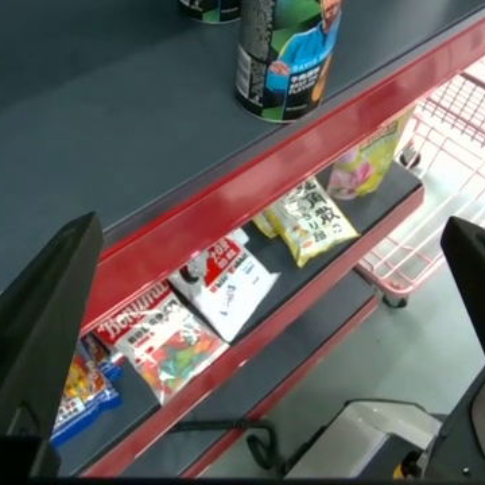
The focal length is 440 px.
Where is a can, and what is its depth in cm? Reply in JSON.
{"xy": [288, 27], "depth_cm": 27.1}
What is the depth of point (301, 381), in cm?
115.0
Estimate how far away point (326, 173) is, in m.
0.810
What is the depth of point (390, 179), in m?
0.865
